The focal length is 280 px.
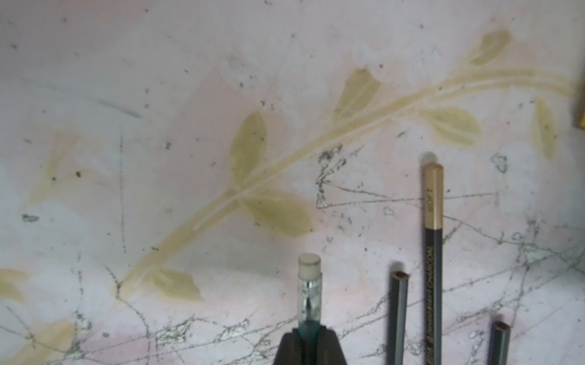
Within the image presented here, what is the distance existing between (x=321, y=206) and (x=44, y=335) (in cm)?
11.8

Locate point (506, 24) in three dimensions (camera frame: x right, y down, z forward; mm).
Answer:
(85, -59, 108)

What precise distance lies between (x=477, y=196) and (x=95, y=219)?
0.509ft

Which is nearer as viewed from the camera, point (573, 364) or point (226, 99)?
point (226, 99)

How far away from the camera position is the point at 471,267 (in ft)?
0.42

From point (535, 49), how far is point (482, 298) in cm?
10.6

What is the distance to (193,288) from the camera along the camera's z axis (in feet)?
0.39

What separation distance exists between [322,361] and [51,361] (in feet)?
0.38

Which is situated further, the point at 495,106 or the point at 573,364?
the point at 573,364

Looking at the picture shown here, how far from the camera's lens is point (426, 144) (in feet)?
0.38

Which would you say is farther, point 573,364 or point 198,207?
point 573,364

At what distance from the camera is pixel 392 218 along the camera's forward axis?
0.393ft

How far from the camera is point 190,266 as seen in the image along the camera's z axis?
0.12 meters

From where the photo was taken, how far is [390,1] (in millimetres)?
103

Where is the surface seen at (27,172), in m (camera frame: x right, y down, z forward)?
(-0.092, -0.003, 0.103)

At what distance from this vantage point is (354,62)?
0.348 feet

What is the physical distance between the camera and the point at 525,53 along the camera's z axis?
0.365 feet
